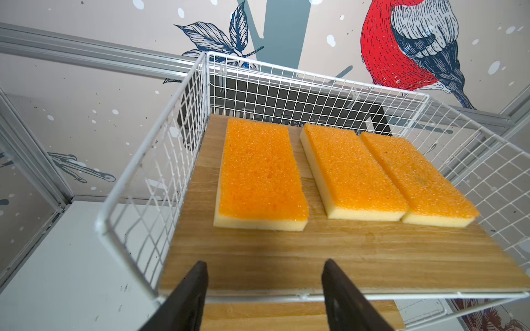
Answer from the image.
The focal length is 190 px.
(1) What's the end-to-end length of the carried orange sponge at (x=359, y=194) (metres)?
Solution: 0.120 m
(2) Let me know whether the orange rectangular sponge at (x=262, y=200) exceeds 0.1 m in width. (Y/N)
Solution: N
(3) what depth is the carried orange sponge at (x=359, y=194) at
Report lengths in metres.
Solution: 0.160 m
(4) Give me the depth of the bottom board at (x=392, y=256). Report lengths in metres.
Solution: 0.146 m
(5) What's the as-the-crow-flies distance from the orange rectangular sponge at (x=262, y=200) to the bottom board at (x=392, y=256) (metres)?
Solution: 0.112 m
